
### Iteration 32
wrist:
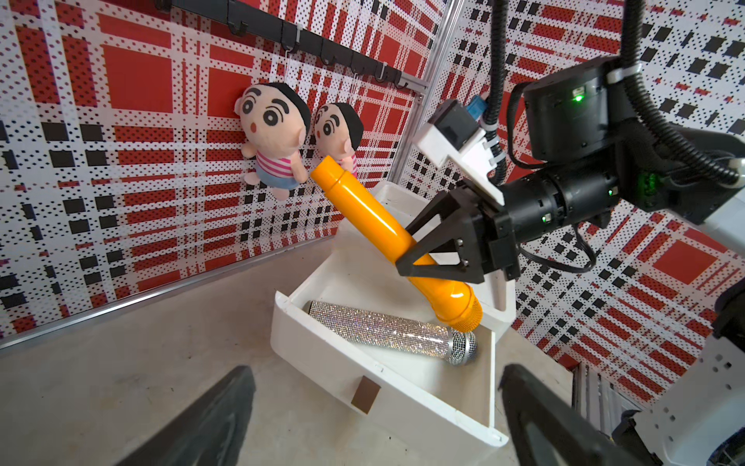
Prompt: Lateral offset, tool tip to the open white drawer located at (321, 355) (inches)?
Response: left: 2.3 in


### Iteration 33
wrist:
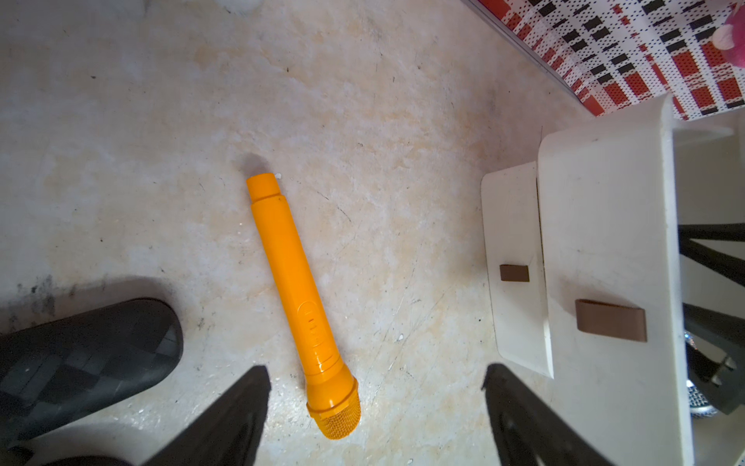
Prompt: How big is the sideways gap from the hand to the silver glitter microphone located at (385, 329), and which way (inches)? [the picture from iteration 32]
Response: right: 0.5 in

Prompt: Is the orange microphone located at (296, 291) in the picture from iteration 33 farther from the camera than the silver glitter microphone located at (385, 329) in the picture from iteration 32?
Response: no


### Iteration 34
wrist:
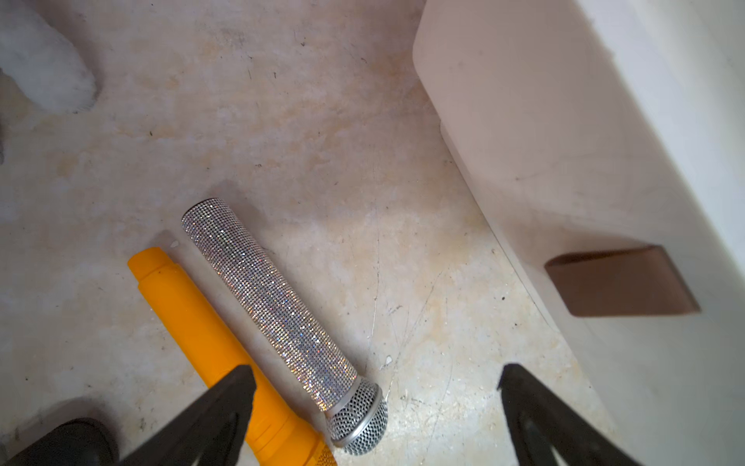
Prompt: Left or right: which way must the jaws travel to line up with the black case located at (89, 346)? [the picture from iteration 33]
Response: left

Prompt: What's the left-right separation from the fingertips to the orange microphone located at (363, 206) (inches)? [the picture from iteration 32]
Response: left: 0.5 in

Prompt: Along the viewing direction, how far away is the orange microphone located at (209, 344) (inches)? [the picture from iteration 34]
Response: around 8.0 in

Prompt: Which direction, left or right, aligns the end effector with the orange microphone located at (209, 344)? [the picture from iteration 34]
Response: left

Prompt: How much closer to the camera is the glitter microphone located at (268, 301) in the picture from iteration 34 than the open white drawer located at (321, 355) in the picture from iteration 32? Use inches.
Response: 2.7 in

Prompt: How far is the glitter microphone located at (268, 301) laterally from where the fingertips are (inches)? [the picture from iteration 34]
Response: left: 3.4 in

